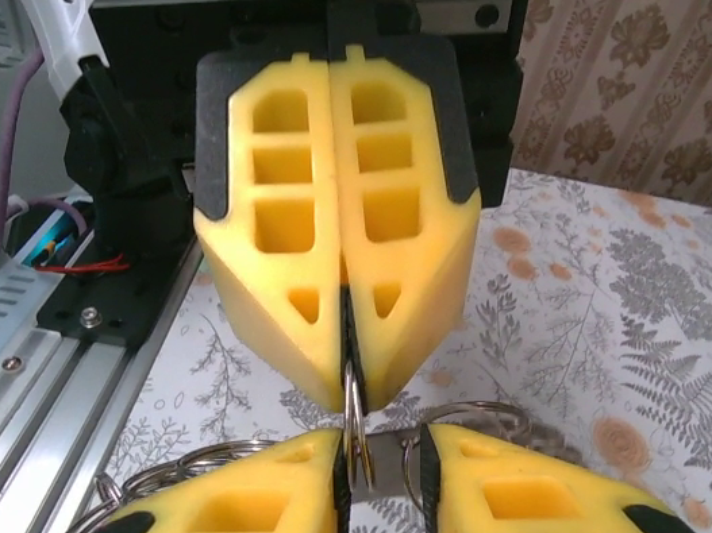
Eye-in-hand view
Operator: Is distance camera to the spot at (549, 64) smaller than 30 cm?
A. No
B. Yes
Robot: A
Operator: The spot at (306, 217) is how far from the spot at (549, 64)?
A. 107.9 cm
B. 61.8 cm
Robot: B
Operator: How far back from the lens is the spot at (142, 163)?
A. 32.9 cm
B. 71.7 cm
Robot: A
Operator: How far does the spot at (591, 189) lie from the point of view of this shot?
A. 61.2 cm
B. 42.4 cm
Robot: A
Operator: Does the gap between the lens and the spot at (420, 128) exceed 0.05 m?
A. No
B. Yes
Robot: B
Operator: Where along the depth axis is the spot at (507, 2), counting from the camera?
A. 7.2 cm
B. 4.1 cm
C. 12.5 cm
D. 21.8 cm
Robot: C
